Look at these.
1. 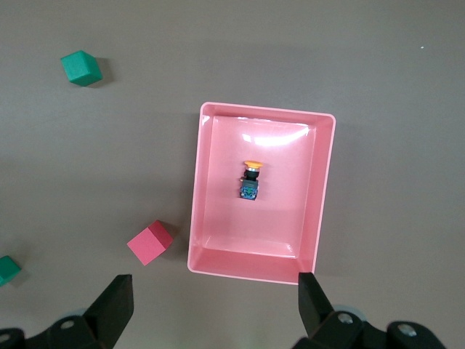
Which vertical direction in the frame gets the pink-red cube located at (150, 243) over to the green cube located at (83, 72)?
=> Up
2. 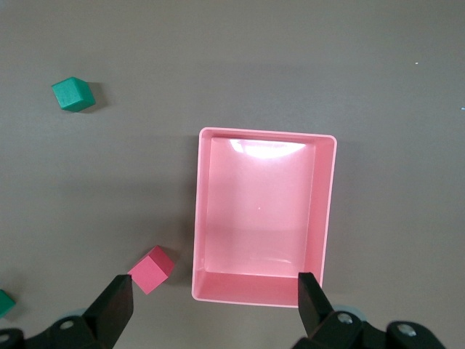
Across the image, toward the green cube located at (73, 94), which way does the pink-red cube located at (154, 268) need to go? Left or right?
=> Left
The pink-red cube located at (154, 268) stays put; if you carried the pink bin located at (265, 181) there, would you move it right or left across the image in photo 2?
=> Left
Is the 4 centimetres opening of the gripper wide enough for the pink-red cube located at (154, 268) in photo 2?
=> No
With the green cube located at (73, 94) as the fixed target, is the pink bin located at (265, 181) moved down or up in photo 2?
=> Up
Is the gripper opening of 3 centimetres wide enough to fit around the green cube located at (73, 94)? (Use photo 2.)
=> No
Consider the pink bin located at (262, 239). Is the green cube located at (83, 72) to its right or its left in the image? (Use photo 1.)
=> Left
